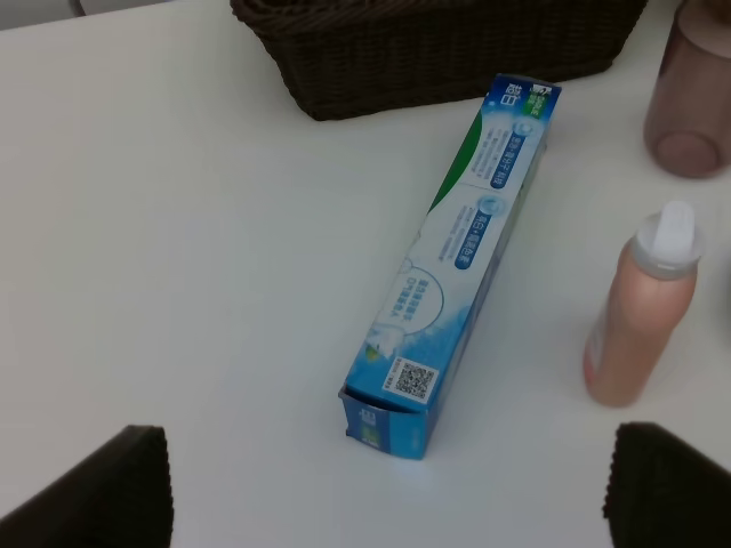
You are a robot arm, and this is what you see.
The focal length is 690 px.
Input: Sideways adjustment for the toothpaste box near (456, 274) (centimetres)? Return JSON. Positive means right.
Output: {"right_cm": 4.0}
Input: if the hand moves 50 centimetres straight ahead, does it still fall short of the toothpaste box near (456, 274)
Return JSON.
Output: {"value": false}
